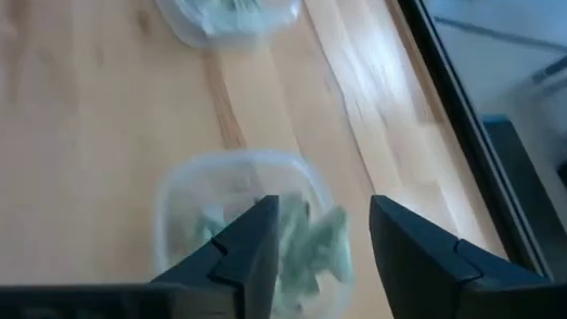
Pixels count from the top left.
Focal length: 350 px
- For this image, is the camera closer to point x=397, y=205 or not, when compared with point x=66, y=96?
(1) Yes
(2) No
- (1)
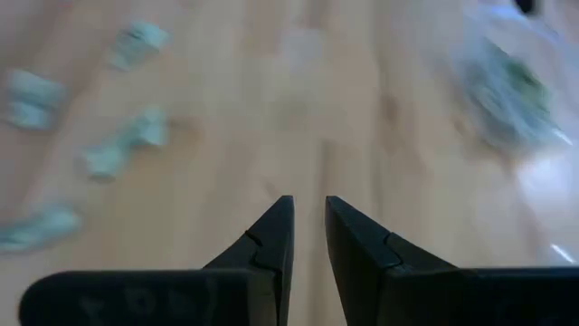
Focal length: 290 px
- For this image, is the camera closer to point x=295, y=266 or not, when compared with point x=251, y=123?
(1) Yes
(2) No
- (1)
